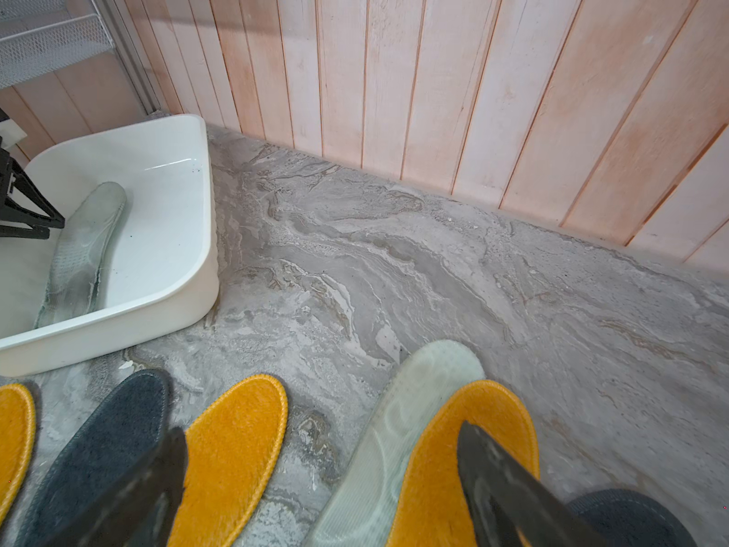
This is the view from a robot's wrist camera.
what is distance of the spot at x=311, y=306 to the camera
(in cm) No need to be exact. Leave out the unit. -> 32
what is distance of the spot at x=513, y=369 to the camera
(in cm) No need to be exact. Leave out the unit. -> 28
What distance separates the spot at x=455, y=426 from the camera? (in cm) No need to be exact. Leave out the unit. -> 24
Is the spot at x=135, y=47 nearer the camera than the spot at x=195, y=271, or is it the reverse? -> spot at x=195, y=271
Checking: how far is the spot at x=79, y=363 from my camera right now? (in cm) No need to be exact. Leave out the unit. -> 27
